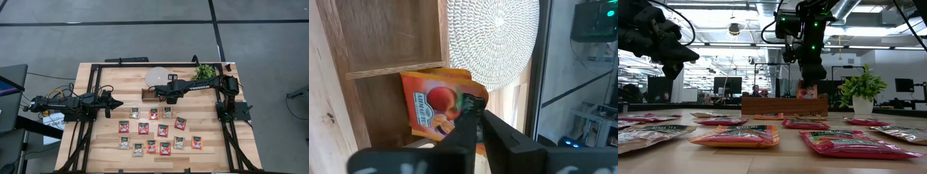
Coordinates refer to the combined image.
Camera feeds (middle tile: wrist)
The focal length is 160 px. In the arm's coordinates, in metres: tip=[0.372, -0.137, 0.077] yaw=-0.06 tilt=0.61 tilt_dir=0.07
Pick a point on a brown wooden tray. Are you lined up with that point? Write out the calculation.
Brown wooden tray: pixel (381, 43)
Where the gripper would land if it went straight down: (430, 86)
Error right in the image ≈ -0.043 m
Error up in the image ≈ 0.048 m
Image right, in the arm's axes = (cos(yaw), sin(yaw)) = (cos(-0.06), sin(-0.06)) = (0.998, -0.060)
Image up, in the arm's axes = (-sin(yaw), cos(yaw)) = (0.060, 0.998)
Move = error right × image right + error up × image up = -0.043 × (0.998, -0.060) + 0.048 × (0.060, 0.998) = (-0.040, 0.050) m
New position = tip + move = (0.372, -0.137) + (-0.040, 0.050) = (0.332, -0.087) m
Distance to move = √((-0.040)² + 0.050²) = 0.064 m
Lined up (within 0.02 m)? 0.064 ≥ 0.02, so no
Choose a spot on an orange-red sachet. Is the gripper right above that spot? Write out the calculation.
Orange-red sachet: pixel (437, 107)
Where the gripper would land if it went straight down: (430, 86)
Error right in the image ≈ -0.017 m (as if seen from straight overhead; perspective puts the point's pixel right of the landing spot)
Error up in the image ≈ 0.000 m
Image right, in the arm's axes = (cos(yaw), sin(yaw)) = (cos(-0.06), sin(-0.06)) = (0.998, -0.060)
Image up, in the arm's axes = (-sin(yaw), cos(yaw)) = (0.060, 0.998)
Move = error right × image right + error up × image up = -0.017 × (0.998, -0.060) + 0.000 × (0.060, 0.998) = (-0.017, 0.001) m
New position = tip + move = (0.372, -0.137) + (-0.017, 0.001) = (0.355, -0.136) m
Distance to move = √((-0.017)² + 0.001²) = 0.017 m
Lined up (within 0.02 m)? 0.017 < 0.02, so yes
